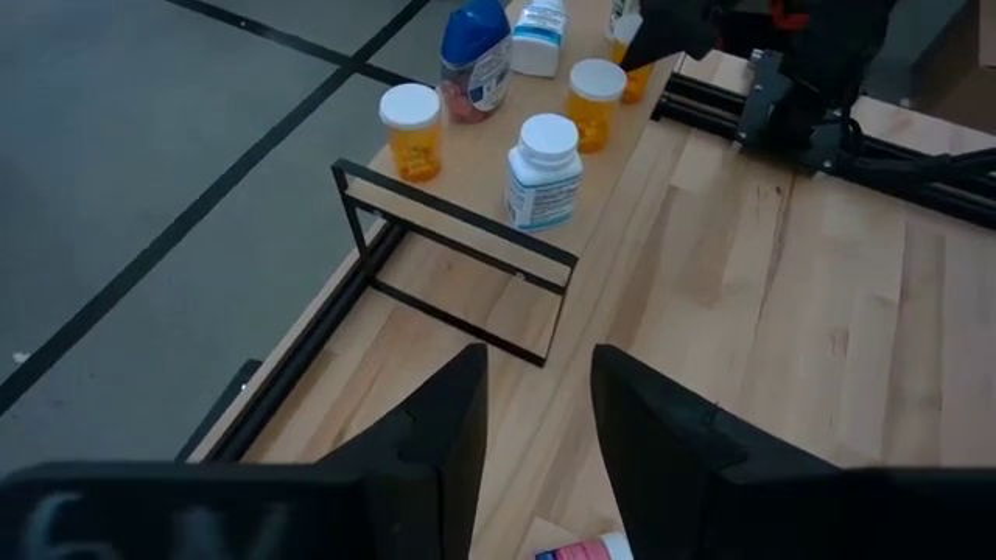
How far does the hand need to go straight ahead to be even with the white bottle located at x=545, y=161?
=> For the fingertips to be even with the white bottle located at x=545, y=161, the arm must advance 9.7 inches.
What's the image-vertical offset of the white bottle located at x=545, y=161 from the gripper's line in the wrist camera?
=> To bring the jaws onto the white bottle located at x=545, y=161 vertically in the wrist view, the gripper should travel 0.7 inches up.
